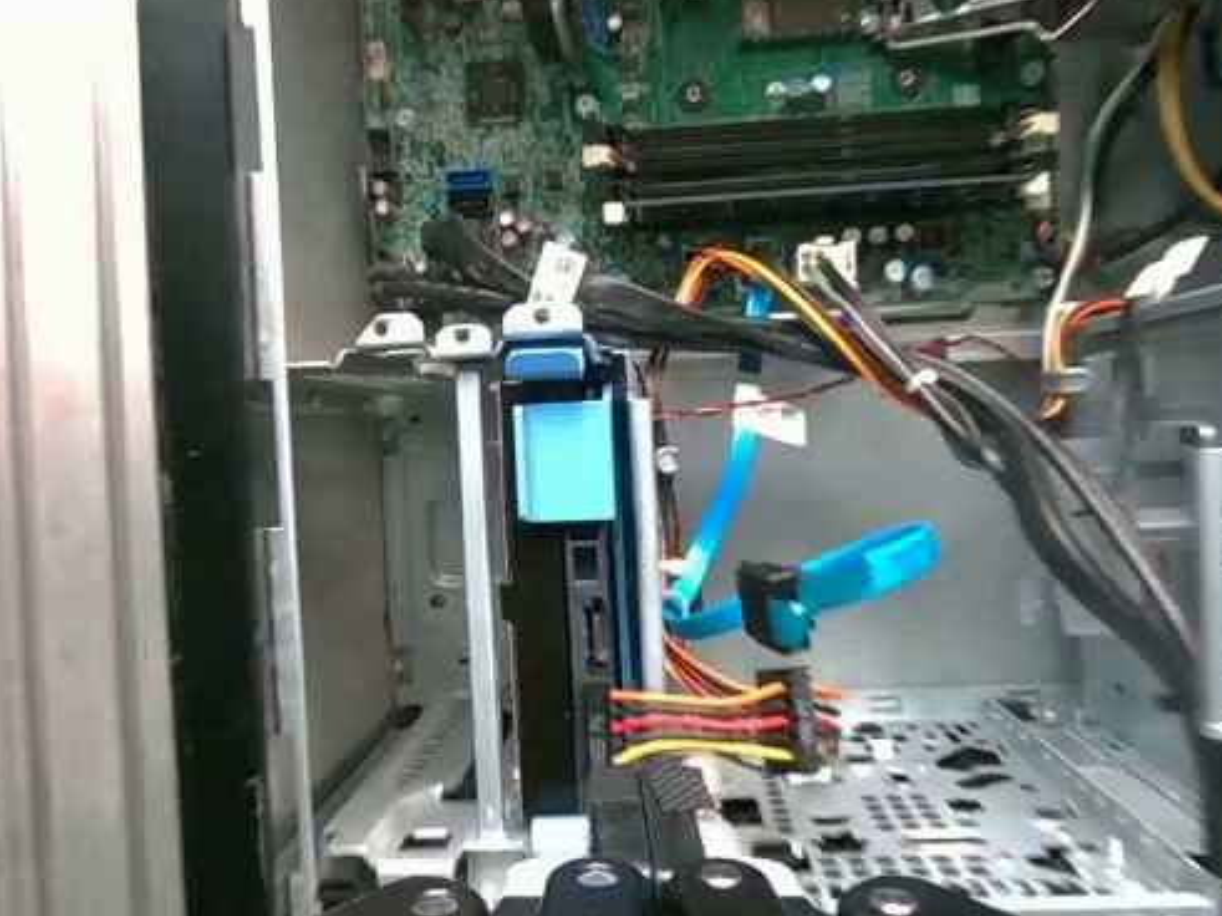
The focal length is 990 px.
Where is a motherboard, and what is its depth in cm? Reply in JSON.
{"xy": [658, 41], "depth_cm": 35.4}
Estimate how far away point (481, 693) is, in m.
0.222
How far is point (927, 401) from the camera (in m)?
0.289
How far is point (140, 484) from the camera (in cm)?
39.1
